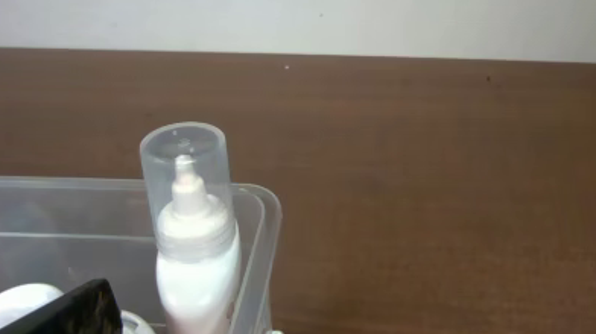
L/R offset to the white bottle located at x=199, y=257 from the tips? Answer: The lateral shift required before the jaws line up with the white bottle located at x=199, y=257 is 5.9 cm left.
Along the line the hand is pointing, how far ahead of the fingertips does the white bottle located at x=199, y=257 lie? Answer: Moving straight along its axis, the tool tip reaches the level of the white bottle located at x=199, y=257 after 7.5 cm.
Find the left/right offset of the container located at x=0, y=233 relative to the tips of the gripper. Answer: Taken left-right from the claw, the container located at x=0, y=233 is located 18.4 cm left.
